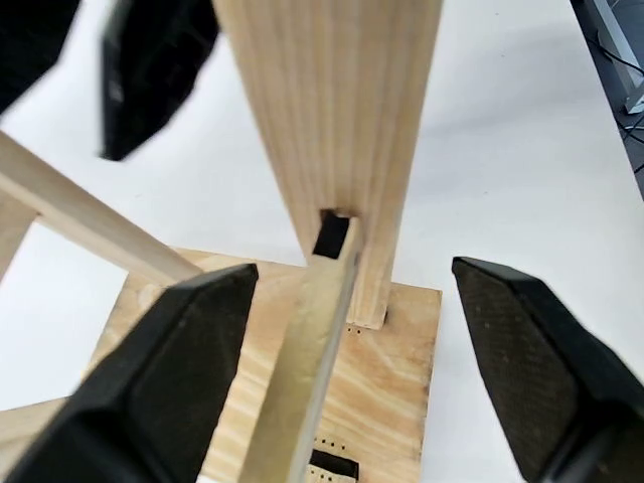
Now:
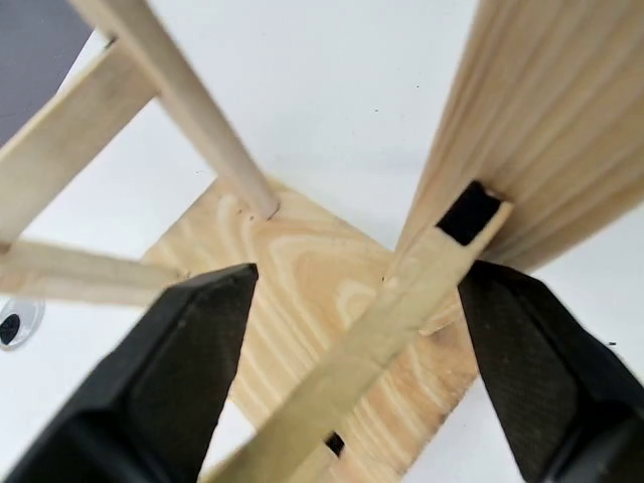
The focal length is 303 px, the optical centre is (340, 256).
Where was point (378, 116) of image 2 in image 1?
hidden
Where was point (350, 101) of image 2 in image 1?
hidden
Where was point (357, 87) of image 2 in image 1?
hidden
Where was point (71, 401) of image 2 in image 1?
on the gripper
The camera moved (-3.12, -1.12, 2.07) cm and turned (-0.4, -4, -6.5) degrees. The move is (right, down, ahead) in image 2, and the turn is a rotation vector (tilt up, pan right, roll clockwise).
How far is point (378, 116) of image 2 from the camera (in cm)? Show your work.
In image 1: hidden, so can't triangulate
Depth ~ 27.3 cm
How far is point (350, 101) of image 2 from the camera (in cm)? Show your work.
In image 1: hidden, so can't triangulate
Depth ~ 28.8 cm
